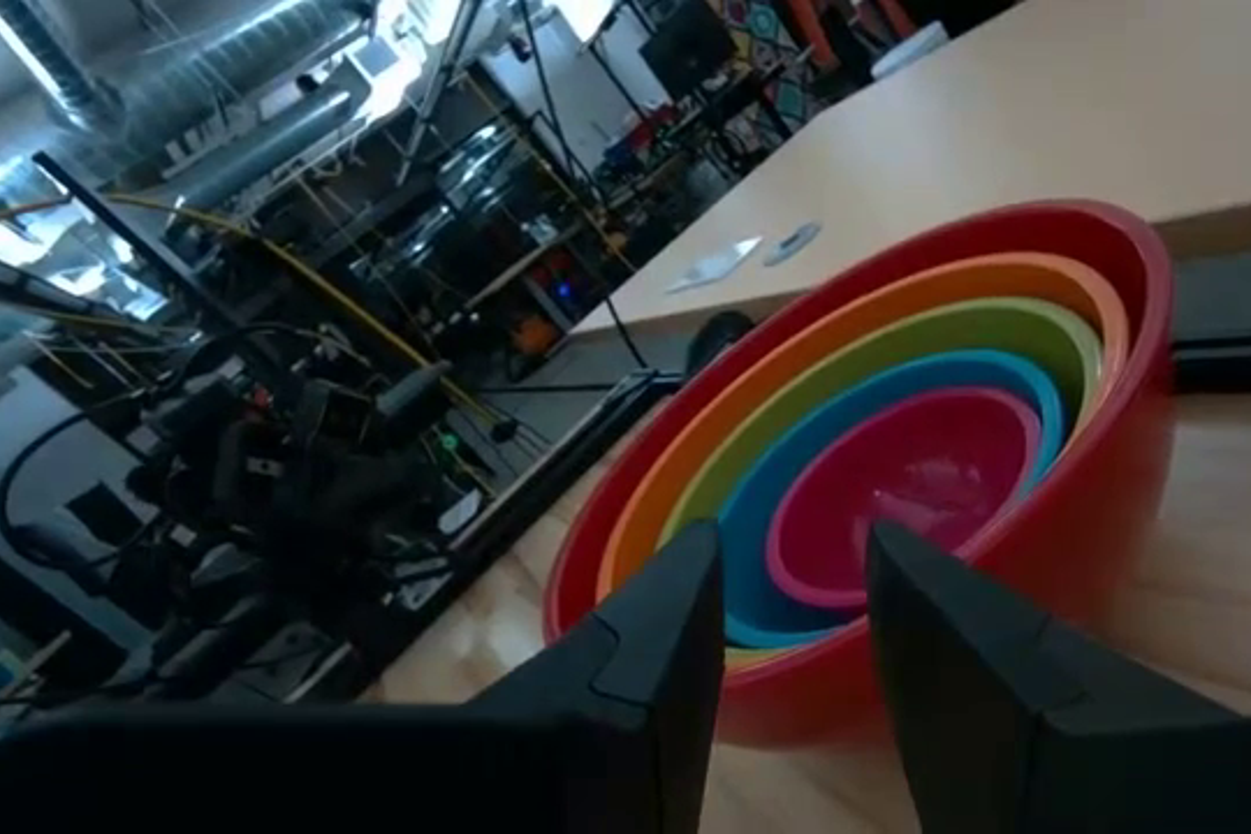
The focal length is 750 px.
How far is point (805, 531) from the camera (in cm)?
32.4
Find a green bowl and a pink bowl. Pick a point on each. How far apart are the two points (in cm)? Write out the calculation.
Green bowl: pixel (1029, 327), depth ≈ 28.6 cm
Pink bowl: pixel (927, 466), depth ≈ 31.6 cm
Gap across the image ≈ 6.3 cm
Depth gap = 31.6 − 28.6 = 3.0 cm
Distance = √(gap across the image² + depth gap²) = √(6.3² + 3.0²) = 7.0 cm
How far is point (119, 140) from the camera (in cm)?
359.3
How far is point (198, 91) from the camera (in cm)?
378.9
